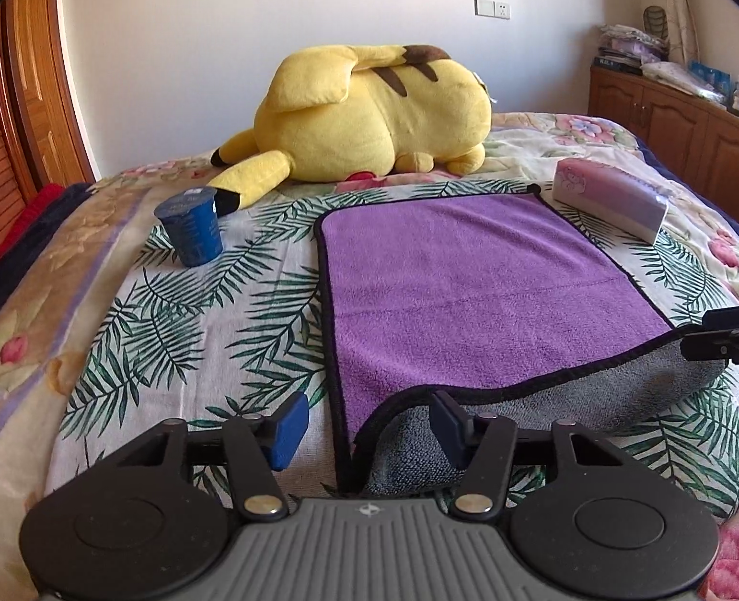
[request] Calculate the distance from the surface at (489, 262) to the surface at (200, 212). I need it in cm. Round it.
[reply] About 26 cm
[request] Calculate the distance from the surface at (456, 100) to the surface at (596, 473). I need it in cm. Round it.
[reply] About 53 cm
[request] Calculate the distance from the surface at (460, 23) to the surface at (338, 489). I need it in cm. Round it.
[reply] About 163 cm
